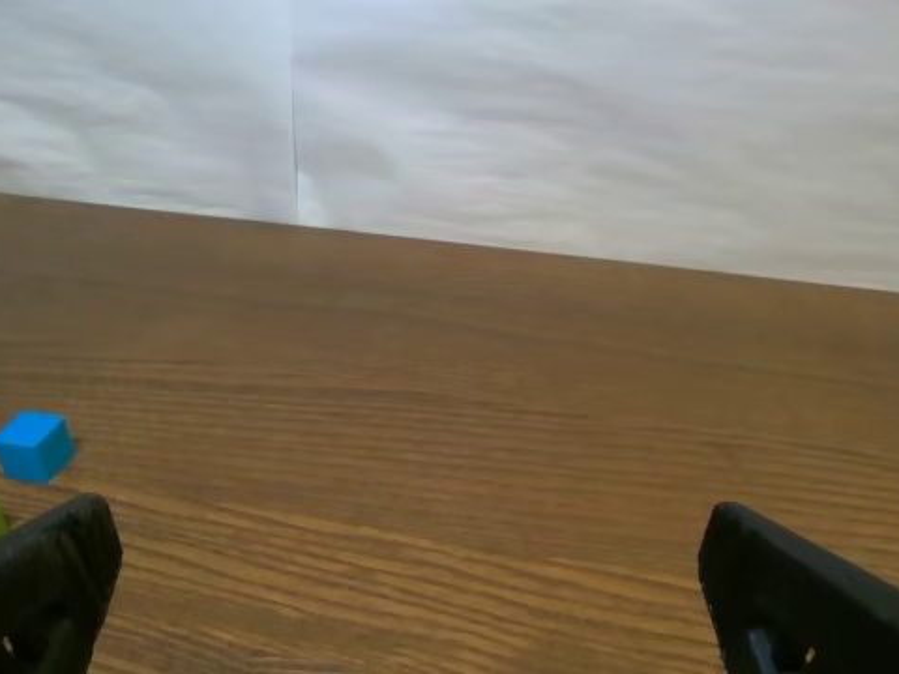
The blue cube is roughly 41 millimeters across.
The depth at the blue cube is 322 millimeters.
